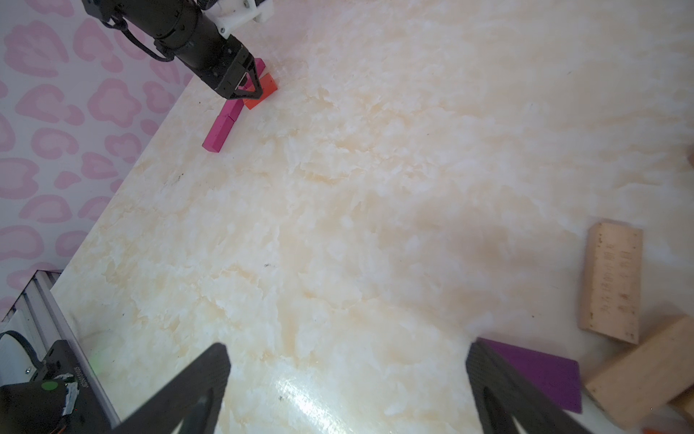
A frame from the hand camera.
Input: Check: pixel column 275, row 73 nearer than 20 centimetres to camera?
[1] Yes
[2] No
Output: 2
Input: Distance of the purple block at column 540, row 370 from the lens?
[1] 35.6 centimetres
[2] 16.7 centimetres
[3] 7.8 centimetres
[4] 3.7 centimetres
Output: 2
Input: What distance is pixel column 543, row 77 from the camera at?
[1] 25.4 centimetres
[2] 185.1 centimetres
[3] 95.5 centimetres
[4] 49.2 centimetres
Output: 1
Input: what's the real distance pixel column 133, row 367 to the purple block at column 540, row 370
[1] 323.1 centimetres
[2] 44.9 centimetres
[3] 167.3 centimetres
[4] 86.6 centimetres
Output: 2
